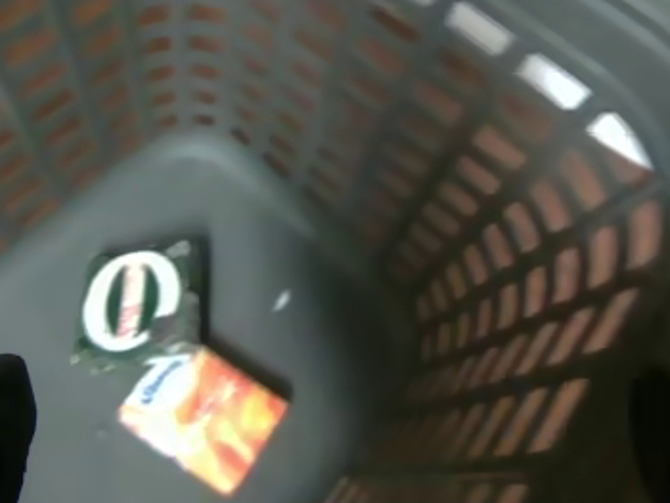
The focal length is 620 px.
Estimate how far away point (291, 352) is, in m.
0.371
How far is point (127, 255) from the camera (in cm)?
35.6
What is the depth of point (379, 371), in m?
0.370
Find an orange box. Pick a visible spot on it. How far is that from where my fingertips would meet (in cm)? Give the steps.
Where the fingertips would meet: at (319, 393), depth ~ 9.5 cm
Orange box: at (200, 412), depth ~ 32.3 cm
Ahead = object depth - fingertip depth = 32.3 - 9.5 = 22.8 cm
Right of the fingertips ~ -6.5 cm
Down from the fingertips ~ 9.1 cm
Total distance = sqrt(ahead**2 + right**2 + down**2) = sqrt(22.8**2 + (-6.5)**2 + 9.1**2) = 25.4 cm
